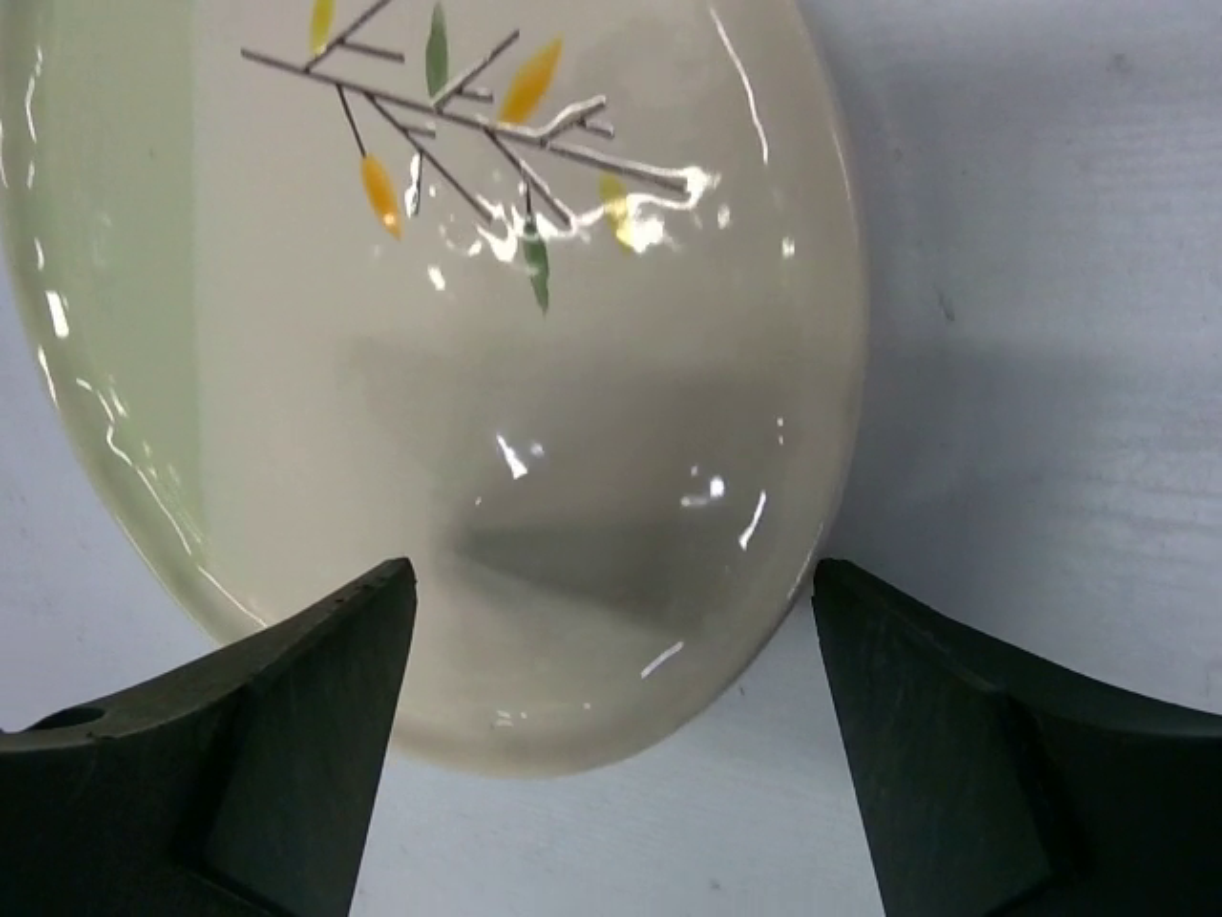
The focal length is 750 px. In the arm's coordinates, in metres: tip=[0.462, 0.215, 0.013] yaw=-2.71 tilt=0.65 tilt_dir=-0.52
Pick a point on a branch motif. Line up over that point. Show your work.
Branch motif: pixel (436, 109)
Where the gripper would land: (638, 552)
Gap right in the picture ≈ -0.044 m
Gap up in the picture ≈ 0.090 m
Picture right, in the arm's axes = (cos(yaw), sin(yaw)) = (cos(-2.71), sin(-2.71)) = (-0.908, -0.418)
Picture up, in the arm's axes = (-sin(yaw), cos(yaw)) = (0.418, -0.908)
Move = gap right × picture right + gap up × picture up = -0.044 × (-0.908, -0.418) + 0.090 × (0.418, -0.908) = (0.078, -0.063) m
New position = tip + move = (0.462, 0.215) + (0.078, -0.063) = (0.540, 0.152) m
Distance to move = √(0.078² + (-0.063)²) = 0.100 m
Lined up already (within 0.02 m)? 0.100 ≥ 0.02, so no
